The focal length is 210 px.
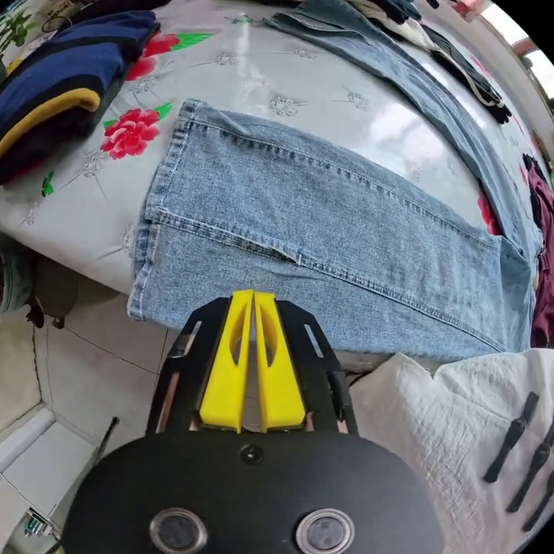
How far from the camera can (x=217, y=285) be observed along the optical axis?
0.650ft

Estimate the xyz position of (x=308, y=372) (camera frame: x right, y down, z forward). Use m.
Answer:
(0.013, 0.036, 0.075)

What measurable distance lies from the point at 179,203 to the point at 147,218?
0.116 ft

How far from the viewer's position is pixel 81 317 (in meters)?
0.75

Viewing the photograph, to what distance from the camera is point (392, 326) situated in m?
0.23

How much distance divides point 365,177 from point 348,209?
0.05m

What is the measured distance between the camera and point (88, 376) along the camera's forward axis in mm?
724

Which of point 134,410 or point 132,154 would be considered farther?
point 134,410

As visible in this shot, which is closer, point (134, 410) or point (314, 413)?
point (314, 413)

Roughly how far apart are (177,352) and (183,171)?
190 mm

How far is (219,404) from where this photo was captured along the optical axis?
6.0 centimetres

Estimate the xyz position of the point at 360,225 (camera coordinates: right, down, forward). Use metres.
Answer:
(0.097, -0.059, 0.228)

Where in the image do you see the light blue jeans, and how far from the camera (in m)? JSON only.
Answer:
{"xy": [313, 227], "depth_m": 0.217}

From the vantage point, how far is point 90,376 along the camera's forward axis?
72.9cm

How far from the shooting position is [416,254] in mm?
242

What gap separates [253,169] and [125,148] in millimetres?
157

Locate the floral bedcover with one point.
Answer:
(313,80)

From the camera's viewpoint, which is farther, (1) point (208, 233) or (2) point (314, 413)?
(1) point (208, 233)

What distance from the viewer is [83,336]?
73.8 cm
